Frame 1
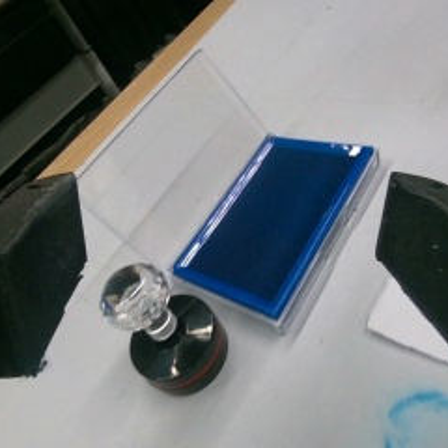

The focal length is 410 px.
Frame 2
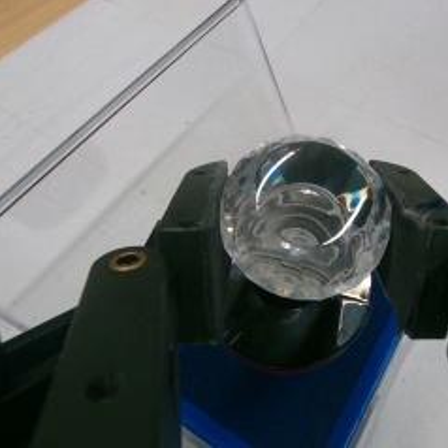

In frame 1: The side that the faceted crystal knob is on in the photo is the left.
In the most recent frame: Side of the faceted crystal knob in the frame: right.
